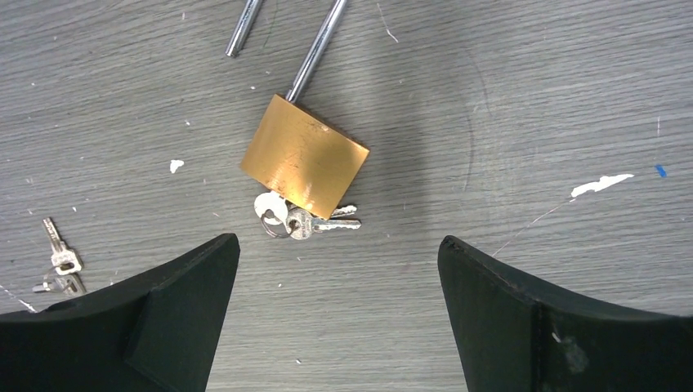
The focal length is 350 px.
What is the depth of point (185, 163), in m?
0.209
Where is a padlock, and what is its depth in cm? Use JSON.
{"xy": [304, 159], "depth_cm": 18.0}
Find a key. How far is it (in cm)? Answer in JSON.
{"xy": [65, 260], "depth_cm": 24.1}
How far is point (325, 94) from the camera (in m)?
0.186
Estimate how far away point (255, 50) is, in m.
0.185
